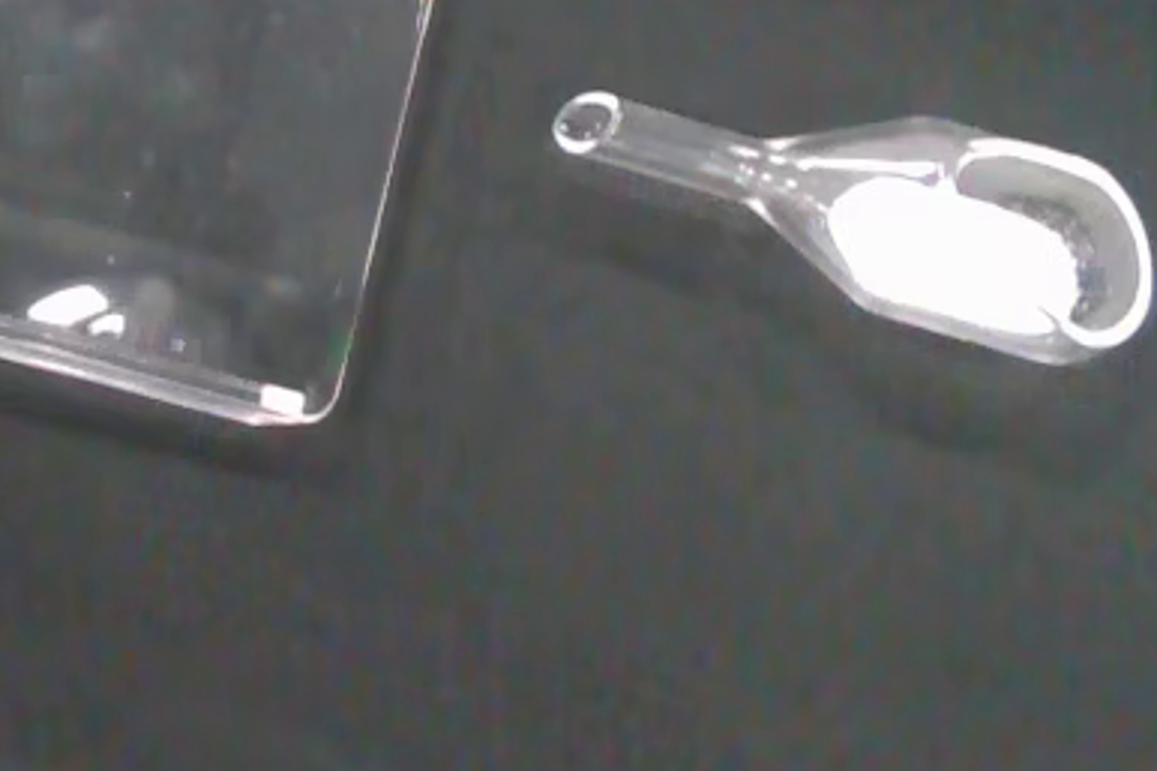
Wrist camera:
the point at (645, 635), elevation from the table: 0.0 centimeters
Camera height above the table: 29.5 centimeters
